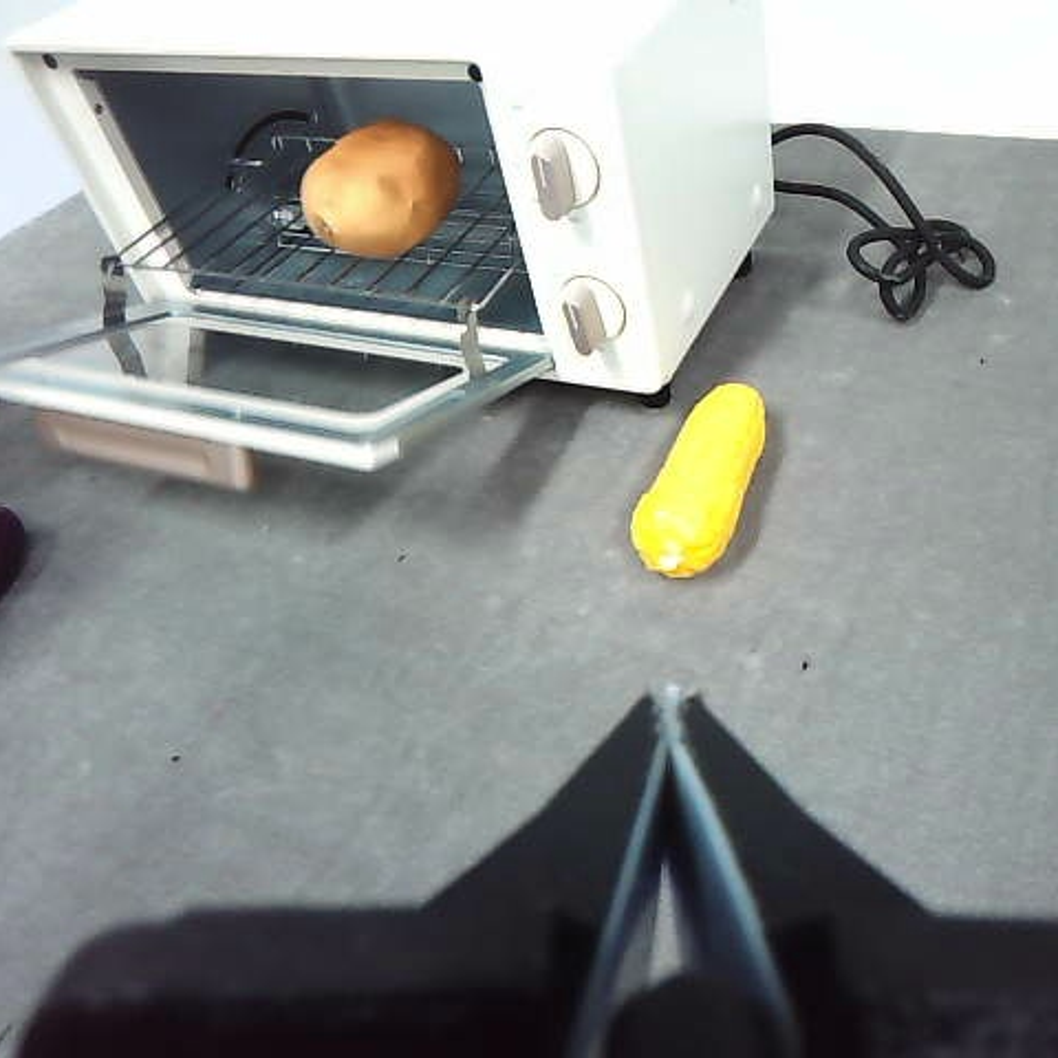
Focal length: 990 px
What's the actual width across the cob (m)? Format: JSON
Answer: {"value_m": 0.043}
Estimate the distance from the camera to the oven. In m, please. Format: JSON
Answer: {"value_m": 0.450}
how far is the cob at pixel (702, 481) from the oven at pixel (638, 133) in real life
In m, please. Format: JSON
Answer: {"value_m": 0.160}
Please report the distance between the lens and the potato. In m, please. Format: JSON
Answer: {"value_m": 0.500}
